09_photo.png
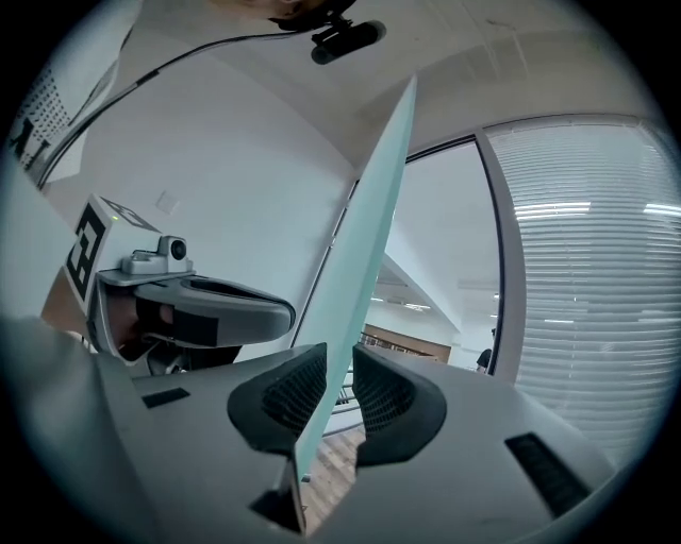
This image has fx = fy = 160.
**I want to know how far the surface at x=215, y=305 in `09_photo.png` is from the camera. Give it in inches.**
3.0

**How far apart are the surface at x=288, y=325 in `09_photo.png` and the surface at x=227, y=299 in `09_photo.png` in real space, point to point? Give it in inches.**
1.7

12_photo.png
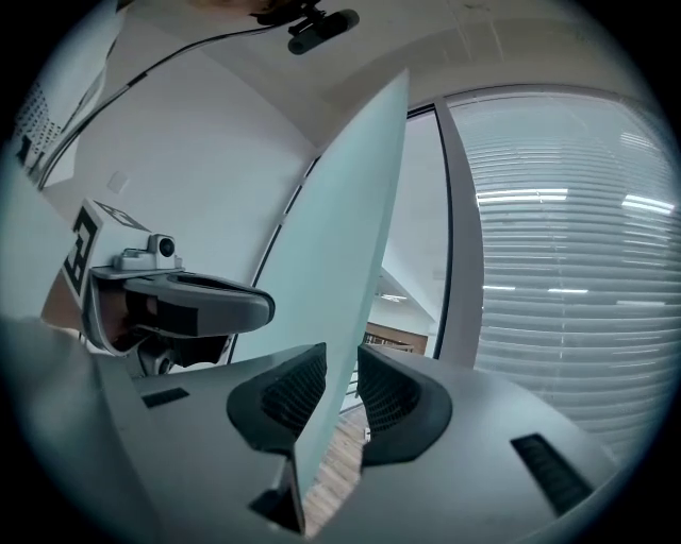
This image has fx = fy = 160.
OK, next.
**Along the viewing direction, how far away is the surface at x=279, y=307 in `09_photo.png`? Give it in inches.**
4.0

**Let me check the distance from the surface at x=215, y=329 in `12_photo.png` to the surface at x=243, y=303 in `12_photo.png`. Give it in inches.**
1.0

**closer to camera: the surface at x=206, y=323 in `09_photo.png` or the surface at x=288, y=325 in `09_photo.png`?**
surface at x=206, y=323 in `09_photo.png`

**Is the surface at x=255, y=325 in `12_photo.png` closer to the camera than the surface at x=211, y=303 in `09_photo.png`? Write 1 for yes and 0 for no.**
0

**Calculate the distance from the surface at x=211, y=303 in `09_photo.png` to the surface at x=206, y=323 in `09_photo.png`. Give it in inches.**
0.5

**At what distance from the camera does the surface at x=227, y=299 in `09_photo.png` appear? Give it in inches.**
3.3

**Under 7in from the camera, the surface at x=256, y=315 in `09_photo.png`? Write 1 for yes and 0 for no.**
1

